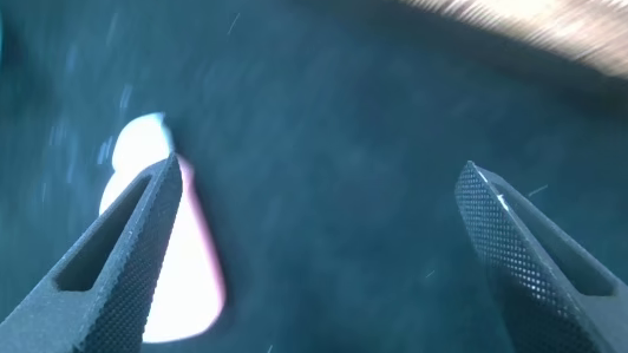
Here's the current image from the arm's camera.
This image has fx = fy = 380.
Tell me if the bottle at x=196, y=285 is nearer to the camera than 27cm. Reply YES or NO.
YES

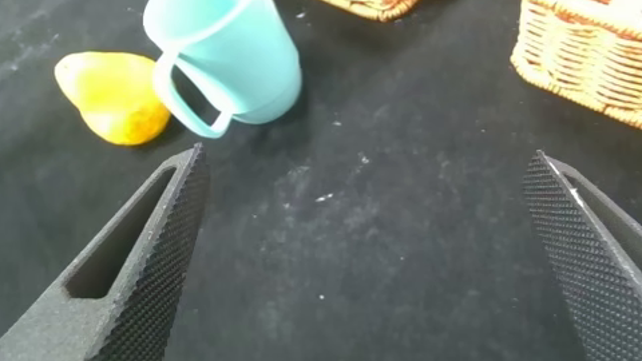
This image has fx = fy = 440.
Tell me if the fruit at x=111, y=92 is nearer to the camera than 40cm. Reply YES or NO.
YES

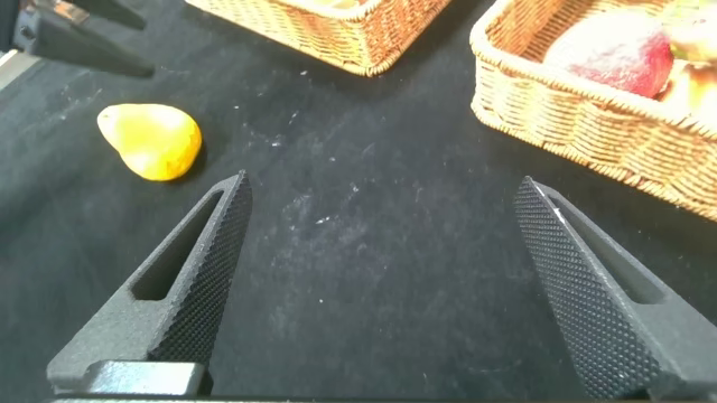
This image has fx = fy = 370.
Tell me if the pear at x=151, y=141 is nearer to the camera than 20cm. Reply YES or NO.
NO

